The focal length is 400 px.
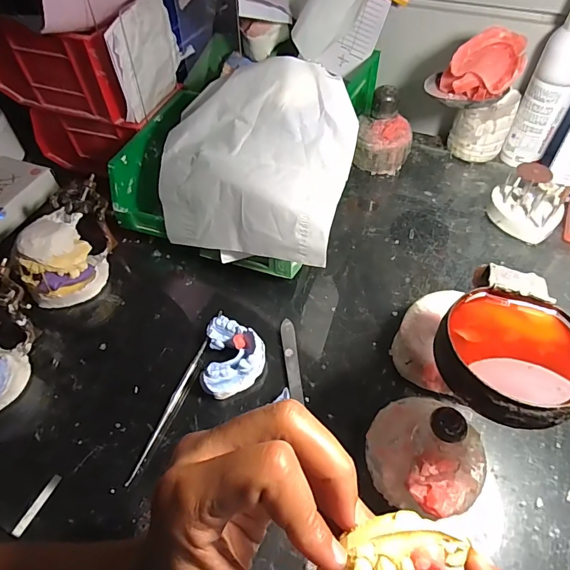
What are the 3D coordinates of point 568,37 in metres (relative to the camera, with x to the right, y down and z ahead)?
(0.278, -0.243, 0.398)

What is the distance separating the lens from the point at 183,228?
1.321ft

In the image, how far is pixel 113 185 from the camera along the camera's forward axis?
406mm

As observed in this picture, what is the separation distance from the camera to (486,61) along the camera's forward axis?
1.301 ft

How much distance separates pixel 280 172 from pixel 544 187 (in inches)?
10.98

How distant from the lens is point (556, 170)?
1.467 ft

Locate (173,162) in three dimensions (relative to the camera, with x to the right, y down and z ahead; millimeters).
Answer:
(-108, -118, 392)

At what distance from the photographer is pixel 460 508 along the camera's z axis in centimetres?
24.2

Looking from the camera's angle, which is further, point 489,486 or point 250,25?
point 250,25

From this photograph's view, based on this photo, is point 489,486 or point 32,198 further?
point 32,198

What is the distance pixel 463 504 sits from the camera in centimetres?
24.2

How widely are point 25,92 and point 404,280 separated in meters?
0.465

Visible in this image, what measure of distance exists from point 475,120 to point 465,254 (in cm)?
17.2

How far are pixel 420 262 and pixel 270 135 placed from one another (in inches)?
7.83

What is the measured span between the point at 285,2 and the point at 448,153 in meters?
0.279

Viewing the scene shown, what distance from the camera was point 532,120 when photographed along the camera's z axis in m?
0.461

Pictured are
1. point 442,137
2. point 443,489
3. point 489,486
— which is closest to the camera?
point 443,489

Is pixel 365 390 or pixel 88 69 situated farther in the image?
pixel 88 69

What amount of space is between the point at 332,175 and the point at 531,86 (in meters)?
0.286

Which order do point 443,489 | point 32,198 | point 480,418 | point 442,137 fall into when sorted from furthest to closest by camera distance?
1. point 442,137
2. point 32,198
3. point 480,418
4. point 443,489

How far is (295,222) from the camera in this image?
325 mm

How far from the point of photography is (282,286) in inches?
16.17

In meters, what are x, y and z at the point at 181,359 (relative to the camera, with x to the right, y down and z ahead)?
(-0.094, 0.068, 0.366)
